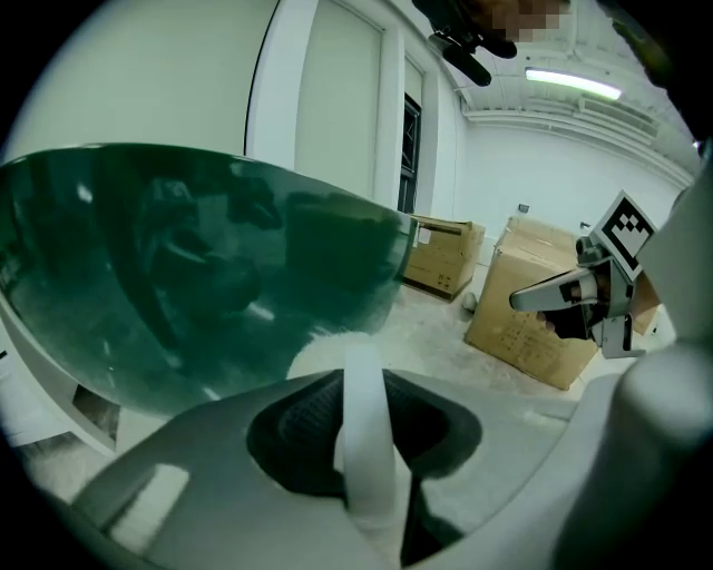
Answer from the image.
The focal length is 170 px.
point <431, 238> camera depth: 100.7 cm
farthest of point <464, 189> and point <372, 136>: point <464, 189>
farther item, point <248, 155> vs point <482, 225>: point <482, 225>
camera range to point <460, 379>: 51.6 cm
